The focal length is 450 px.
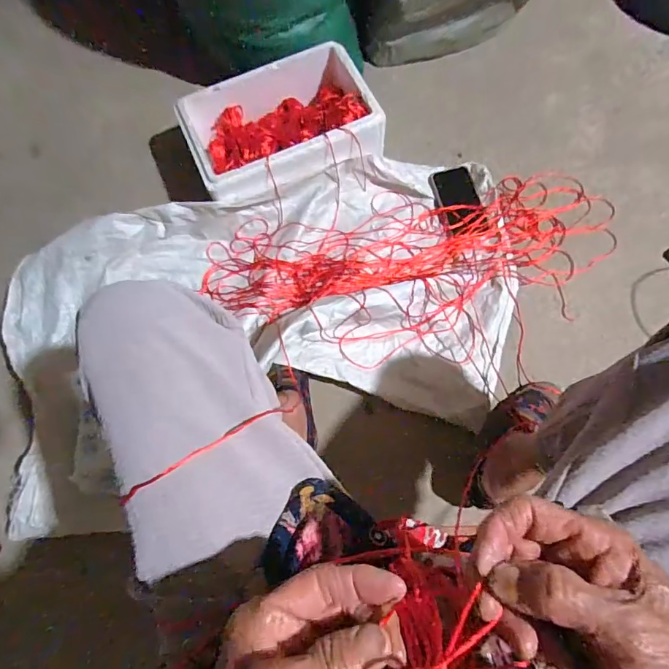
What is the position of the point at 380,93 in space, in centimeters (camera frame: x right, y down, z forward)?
(11.0, -56.9, 105.2)

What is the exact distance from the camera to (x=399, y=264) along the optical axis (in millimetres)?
864

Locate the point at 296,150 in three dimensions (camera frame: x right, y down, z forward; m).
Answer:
(-0.067, -0.322, 0.778)

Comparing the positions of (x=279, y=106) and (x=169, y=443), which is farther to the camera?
(x=279, y=106)

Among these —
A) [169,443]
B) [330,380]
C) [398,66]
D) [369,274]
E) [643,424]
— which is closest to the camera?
[169,443]

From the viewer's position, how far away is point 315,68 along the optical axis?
0.876m

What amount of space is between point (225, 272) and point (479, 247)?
490 millimetres

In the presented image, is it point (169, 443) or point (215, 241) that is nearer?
point (169, 443)

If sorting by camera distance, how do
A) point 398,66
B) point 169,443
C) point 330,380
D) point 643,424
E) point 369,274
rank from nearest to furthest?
1. point 169,443
2. point 643,424
3. point 330,380
4. point 369,274
5. point 398,66

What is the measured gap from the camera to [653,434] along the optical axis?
0.356m

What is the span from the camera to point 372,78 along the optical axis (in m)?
1.034

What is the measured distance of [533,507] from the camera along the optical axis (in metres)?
0.239

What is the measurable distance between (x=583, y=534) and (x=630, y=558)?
0.85 inches

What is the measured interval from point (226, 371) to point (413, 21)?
0.893 m

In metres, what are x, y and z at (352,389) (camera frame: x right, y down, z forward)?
(0.031, 0.095, 0.770)

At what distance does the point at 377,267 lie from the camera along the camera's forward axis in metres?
0.852

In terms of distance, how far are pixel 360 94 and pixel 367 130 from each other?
2.74 inches

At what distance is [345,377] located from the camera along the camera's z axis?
758mm

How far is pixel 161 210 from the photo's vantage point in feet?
2.611

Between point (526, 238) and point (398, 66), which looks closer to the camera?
point (526, 238)

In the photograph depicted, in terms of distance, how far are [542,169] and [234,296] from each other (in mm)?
674

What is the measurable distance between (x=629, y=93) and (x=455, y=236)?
504mm

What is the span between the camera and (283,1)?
0.871 meters
